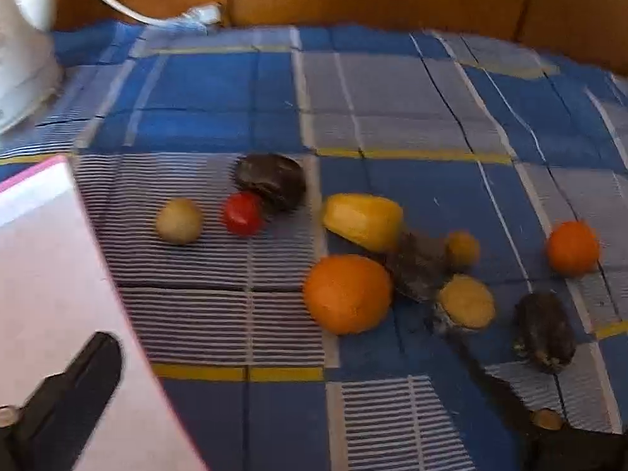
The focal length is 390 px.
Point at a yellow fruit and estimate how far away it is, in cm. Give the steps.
Location: (366, 220)
Edges: (354, 242), (370, 195)
Span in the image = √((370 - 354)² + (242 - 195)²) = 50 px
True span ≈ 2.8 cm
Distance from the camera = focal length · true span / span in the image = 390 · 2.8 / 50 = 21.8 cm
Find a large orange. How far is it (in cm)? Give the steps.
Location: (345, 292)
Edges: (302, 294), (392, 294)
Span in the image = 392 - 302 = 90 px
True span ≈ 4.2 cm
Distance from the camera = focal length · true span / span in the image = 390 · 4.2 / 90 = 18.2 cm
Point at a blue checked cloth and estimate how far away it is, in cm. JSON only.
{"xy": [370, 468], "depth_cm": 14.6}
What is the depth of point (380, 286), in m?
0.174
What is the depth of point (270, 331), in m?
0.191
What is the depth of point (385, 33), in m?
0.395
